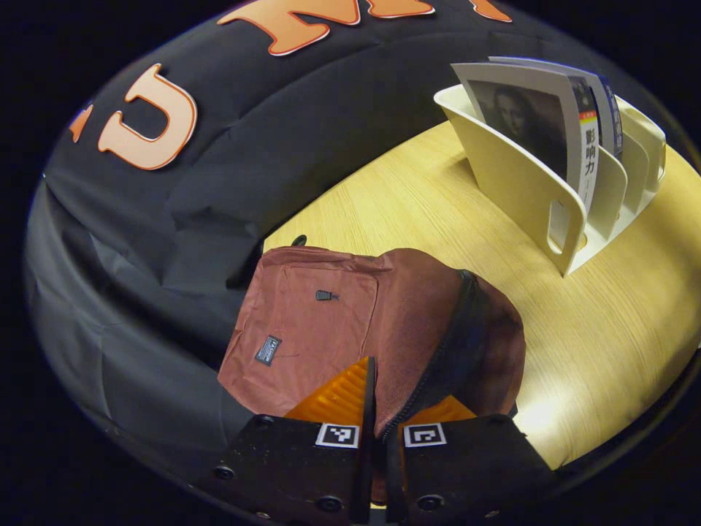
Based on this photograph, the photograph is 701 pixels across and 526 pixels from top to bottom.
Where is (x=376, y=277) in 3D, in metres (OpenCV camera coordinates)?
(0.033, 0.022, 0.300)

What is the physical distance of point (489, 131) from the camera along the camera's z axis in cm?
16.3

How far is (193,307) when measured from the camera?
0.557 m

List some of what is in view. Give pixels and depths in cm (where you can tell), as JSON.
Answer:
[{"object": "wooden table", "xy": [621, 321]}, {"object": "black cloth wall", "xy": [147, 241]}, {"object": "maroon schoolbag", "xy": [344, 321], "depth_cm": 29.0}, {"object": "cream bookshelf", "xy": [526, 183], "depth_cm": 16.8}]

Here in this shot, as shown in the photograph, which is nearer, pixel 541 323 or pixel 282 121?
pixel 541 323

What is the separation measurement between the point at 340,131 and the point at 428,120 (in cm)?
23.5

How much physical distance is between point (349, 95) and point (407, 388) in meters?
0.535

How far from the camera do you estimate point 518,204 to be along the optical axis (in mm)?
225

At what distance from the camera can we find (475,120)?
17.2 cm

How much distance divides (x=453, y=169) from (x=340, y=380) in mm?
445

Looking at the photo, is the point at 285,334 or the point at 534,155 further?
the point at 285,334

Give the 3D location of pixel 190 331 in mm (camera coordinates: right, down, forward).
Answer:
(-467, 215, 530)

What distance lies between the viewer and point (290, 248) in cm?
36.1

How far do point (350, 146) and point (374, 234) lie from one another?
270mm

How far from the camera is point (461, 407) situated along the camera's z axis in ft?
0.253

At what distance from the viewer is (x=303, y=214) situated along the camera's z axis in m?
0.623

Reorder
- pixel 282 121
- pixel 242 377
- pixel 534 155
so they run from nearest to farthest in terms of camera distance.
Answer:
pixel 534 155, pixel 242 377, pixel 282 121

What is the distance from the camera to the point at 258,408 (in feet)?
0.808
